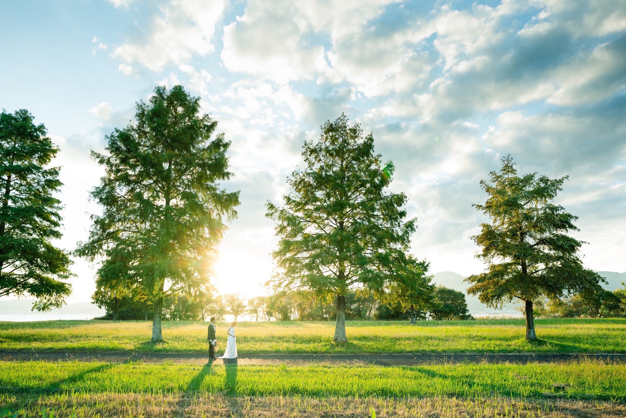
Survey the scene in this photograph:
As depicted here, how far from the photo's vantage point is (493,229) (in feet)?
69.2

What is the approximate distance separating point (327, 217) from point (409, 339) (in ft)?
31.4

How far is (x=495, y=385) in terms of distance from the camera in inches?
344

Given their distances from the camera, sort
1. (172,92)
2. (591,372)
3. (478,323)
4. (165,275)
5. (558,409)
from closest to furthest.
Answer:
(558,409) → (591,372) → (165,275) → (172,92) → (478,323)

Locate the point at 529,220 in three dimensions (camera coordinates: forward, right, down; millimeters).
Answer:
(19906, 13857, 743)

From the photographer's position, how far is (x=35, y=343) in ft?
55.5

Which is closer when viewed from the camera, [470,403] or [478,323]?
[470,403]

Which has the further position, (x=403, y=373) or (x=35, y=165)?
(x=35, y=165)

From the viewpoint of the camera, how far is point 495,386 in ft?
28.3

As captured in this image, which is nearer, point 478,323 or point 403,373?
point 403,373

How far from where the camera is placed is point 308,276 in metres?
16.5

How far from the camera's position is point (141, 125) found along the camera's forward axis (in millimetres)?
19516

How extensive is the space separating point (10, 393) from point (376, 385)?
9.30 metres

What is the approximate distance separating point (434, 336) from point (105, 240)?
2153 cm

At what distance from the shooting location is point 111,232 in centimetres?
1831

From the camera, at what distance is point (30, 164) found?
762 inches

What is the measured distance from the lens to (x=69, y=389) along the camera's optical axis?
800cm

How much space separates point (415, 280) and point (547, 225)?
9343 mm

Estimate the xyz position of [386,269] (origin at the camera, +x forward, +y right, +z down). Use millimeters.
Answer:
(17875, 4224, 3464)

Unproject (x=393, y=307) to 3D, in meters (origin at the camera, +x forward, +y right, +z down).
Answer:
(20.86, 5.38, 6.59)

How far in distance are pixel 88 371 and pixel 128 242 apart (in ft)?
26.8

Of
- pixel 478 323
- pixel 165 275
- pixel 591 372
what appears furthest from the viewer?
pixel 478 323

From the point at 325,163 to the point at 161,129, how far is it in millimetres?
10318
